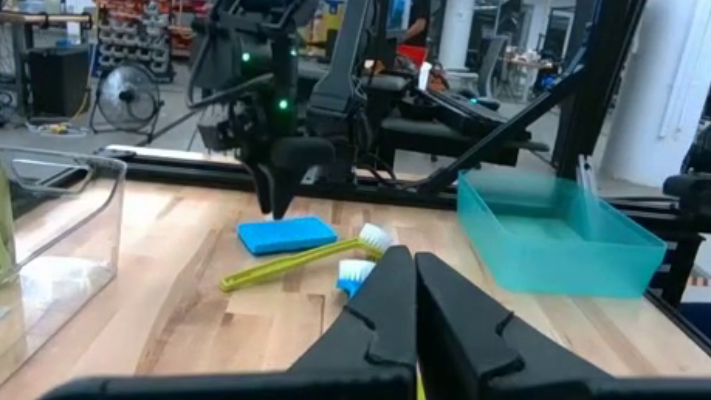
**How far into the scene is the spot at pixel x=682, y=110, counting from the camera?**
335.4 centimeters

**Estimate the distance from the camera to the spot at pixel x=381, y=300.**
8.0 centimeters

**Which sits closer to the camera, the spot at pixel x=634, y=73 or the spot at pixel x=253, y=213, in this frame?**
the spot at pixel x=253, y=213

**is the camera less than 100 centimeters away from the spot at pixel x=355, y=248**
yes

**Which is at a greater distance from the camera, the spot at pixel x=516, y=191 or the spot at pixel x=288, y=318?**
the spot at pixel x=516, y=191

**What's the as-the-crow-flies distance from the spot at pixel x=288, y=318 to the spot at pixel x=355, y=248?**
15.6 centimeters

